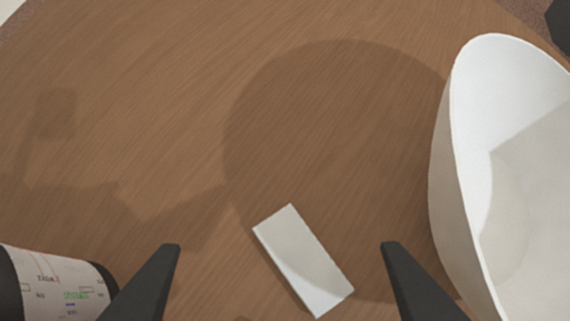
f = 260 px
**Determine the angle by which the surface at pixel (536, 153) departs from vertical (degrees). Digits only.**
30

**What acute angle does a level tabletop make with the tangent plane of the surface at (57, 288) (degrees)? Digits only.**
90

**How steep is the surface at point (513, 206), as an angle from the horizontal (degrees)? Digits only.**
0

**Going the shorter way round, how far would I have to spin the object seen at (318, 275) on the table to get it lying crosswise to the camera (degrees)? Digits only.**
55

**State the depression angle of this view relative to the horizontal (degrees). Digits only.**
67

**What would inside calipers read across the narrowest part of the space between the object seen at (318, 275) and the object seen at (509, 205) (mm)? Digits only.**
53

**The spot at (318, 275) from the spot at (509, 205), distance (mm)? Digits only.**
170

